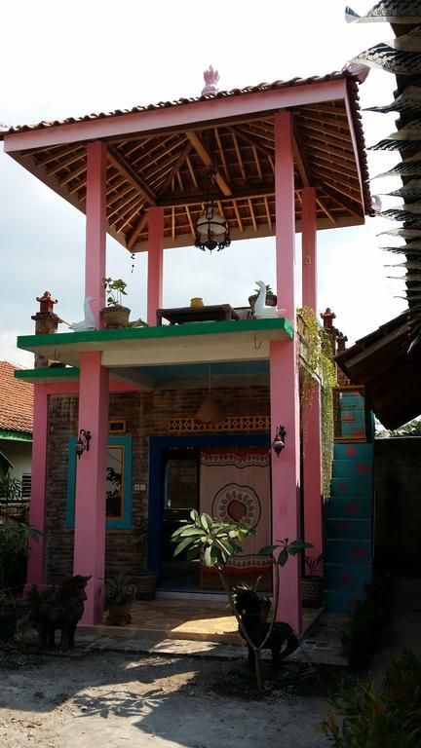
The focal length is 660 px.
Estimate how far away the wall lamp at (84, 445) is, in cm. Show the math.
Endpoints: (86, 429), (79, 458)
Actual span ~ 39.3 cm
Span in the image = sqrt((86 - 79)**2 + (458 - 429)**2) = 30 px
Distance = focal length * actual span / span in the image = 660 * 39.3 / 30 = 864.6 cm
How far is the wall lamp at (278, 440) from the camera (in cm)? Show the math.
Endpoints: (284, 426), (275, 454)
Actual span ~ 33.9 cm
Span in the image = sqrt((284 - 275)**2 + (454 - 426)**2) = 29 px
Distance = focal length * actual span / span in the image = 660 * 33.9 / 29 = 771.5 cm
